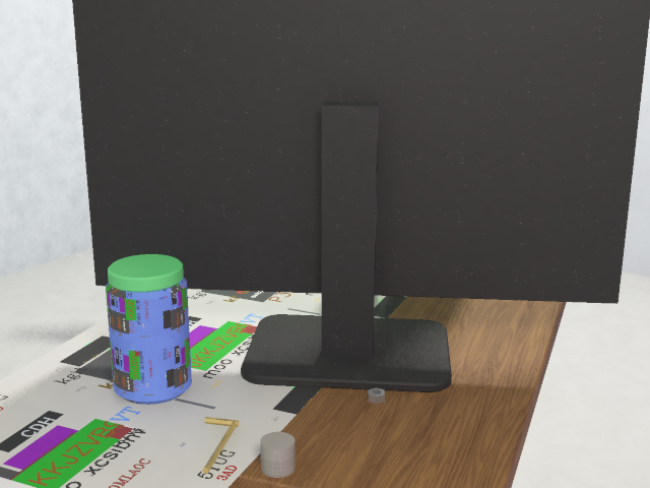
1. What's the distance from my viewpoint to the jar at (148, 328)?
0.844 m
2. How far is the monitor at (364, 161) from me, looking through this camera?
0.888 m
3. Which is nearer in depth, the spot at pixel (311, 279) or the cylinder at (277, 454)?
The cylinder at (277, 454)
